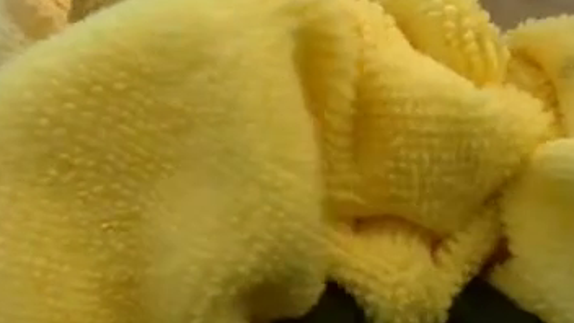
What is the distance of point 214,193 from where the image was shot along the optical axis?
0.069 m

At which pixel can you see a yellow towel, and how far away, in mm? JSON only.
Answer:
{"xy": [225, 155], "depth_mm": 69}

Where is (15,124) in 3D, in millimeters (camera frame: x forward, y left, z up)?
(68, 33, 4)

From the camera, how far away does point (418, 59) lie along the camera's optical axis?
0.076 m

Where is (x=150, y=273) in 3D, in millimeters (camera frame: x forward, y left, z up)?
(69, 17, -14)

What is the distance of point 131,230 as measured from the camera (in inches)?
2.82

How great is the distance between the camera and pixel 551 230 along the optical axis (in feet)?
0.226

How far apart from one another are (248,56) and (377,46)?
0.74 inches

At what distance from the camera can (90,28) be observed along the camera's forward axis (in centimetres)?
7.1

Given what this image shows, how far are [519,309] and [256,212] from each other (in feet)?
0.139

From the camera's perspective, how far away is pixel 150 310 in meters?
0.068

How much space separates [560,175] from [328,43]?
0.036 meters

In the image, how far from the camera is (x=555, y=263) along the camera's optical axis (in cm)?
6.8

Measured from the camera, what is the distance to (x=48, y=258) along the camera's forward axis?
69 mm
